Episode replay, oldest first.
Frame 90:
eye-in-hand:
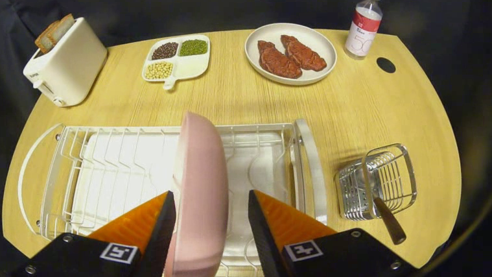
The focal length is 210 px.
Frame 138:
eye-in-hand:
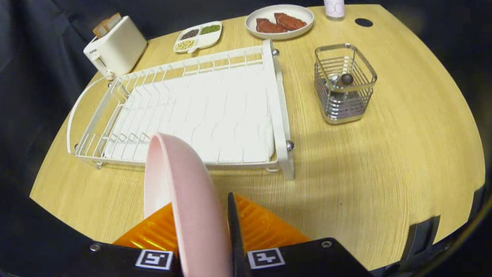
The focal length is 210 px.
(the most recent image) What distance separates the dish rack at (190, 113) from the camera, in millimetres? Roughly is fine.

About 389 mm from the camera.

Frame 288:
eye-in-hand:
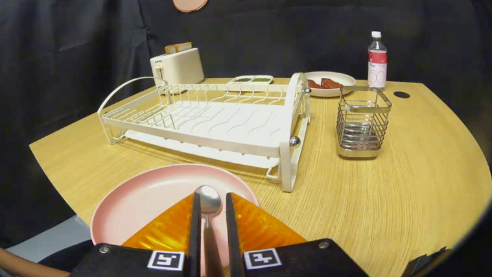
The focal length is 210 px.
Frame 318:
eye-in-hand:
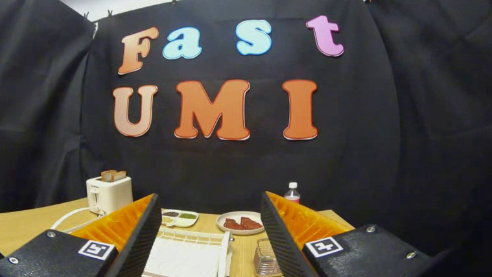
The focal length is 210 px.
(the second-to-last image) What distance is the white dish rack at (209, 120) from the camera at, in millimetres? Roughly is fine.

Roughly 451 mm.

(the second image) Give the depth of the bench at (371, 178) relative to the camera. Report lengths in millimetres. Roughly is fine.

That's 257 mm.

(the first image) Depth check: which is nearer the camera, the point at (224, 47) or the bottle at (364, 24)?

The bottle at (364, 24), it seems.

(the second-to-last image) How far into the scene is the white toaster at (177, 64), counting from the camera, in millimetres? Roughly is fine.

631 mm from the camera.

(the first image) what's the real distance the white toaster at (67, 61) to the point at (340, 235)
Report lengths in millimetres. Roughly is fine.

502 mm

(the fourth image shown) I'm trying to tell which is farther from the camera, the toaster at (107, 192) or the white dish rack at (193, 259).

I'd go with the toaster.

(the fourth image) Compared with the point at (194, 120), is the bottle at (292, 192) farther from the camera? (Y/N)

N

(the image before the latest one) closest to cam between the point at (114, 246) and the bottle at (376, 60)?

The point at (114, 246) is closest.

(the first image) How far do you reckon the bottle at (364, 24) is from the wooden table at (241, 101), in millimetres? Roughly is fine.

Estimated: 311 mm.

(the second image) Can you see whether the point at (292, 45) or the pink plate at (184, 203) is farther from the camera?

The point at (292, 45) is the more distant one.

